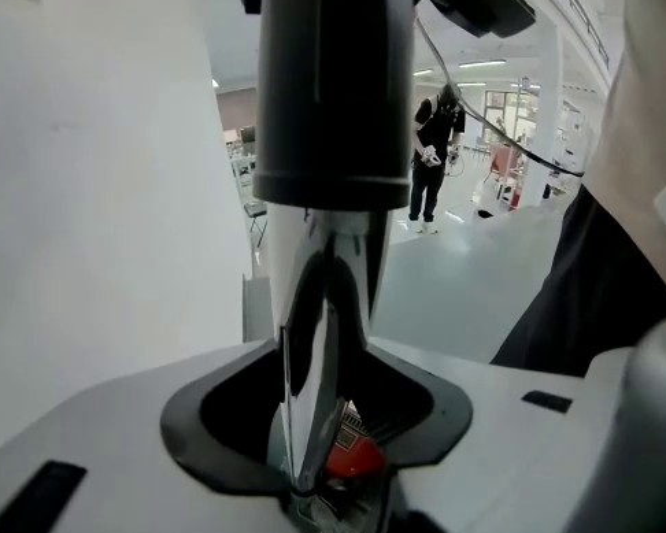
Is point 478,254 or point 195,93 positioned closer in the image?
point 195,93

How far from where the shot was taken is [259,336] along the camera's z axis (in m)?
1.15

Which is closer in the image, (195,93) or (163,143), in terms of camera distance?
(163,143)

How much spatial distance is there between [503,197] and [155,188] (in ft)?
16.92

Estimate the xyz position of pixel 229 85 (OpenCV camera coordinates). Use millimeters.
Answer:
(-2317, -4104, 3283)

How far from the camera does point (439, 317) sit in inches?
43.44

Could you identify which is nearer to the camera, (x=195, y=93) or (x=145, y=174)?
(x=145, y=174)

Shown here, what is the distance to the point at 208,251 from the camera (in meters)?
0.80

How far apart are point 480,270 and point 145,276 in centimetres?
170.8

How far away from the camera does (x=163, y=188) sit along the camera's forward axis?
1.470 feet

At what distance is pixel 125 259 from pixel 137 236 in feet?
0.24

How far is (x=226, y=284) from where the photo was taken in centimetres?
97.6

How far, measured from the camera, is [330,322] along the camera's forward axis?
0.08m

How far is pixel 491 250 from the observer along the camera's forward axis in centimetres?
143.4

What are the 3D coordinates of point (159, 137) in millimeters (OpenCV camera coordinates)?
(-515, -372, 416)

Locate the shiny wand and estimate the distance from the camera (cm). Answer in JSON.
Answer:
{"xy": [333, 284], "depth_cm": 7.2}

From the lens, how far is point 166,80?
41.5 cm

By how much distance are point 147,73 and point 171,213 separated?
443 millimetres
